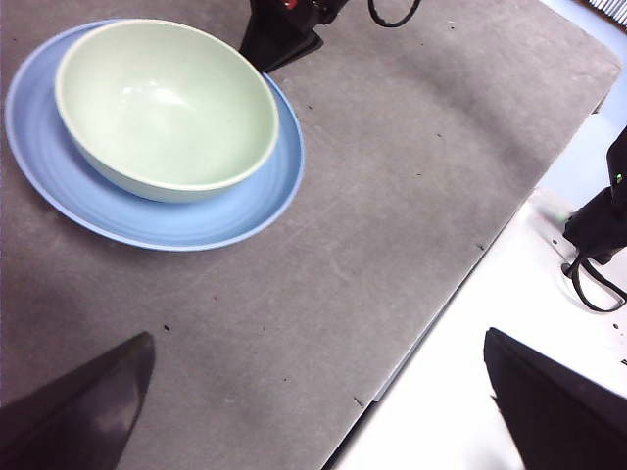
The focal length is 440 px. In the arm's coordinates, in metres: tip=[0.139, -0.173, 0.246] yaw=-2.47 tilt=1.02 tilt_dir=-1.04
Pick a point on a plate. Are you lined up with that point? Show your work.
Plate: pixel (195, 220)
Where the gripper would land if it went straight down: below the picture
Error right in the picture ≈ -0.064 m
Error up in the picture ≈ 0.180 m
Picture right, in the arm's axes = (cos(yaw), sin(yaw)) = (cos(-2.47), sin(-2.47)) = (-0.783, -0.622)
Picture up, in the arm's axes = (-sin(yaw), cos(yaw)) = (0.622, -0.783)
Move = error right × picture right + error up × picture up = -0.064 × (-0.783, -0.622) + 0.180 × (0.622, -0.783) = (0.162, -0.101) m
Goal = tip + move = (0.139, -0.173) + (0.162, -0.101) = (0.301, -0.274) m
Distance to move = √(0.162² + (-0.101)²) = 0.191 m
Lined up (within 0.02 m)? 0.191 ≥ 0.02, so no
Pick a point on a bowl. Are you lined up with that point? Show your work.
Bowl: pixel (162, 98)
Where the gripper would land if it went straight down: below the picture
Error right in the picture ≈ -0.107 m
Error up in the picture ≈ 0.278 m
Picture right, in the arm's axes = (cos(yaw), sin(yaw)) = (cos(-2.47), sin(-2.47)) = (-0.783, -0.622)
Picture up, in the arm's axes = (-sin(yaw), cos(yaw)) = (0.622, -0.783)
Move = error right × picture right + error up × picture up = -0.107 × (-0.783, -0.622) + 0.278 × (0.622, -0.783) = (0.257, -0.151) m
Goal = tip + move = (0.139, -0.173) + (0.257, -0.151) = (0.396, -0.324) m
Distance to move = √(0.257² + (-0.151)²) = 0.298 m
Lined up (within 0.02 m)? 0.298 ≥ 0.02, so no
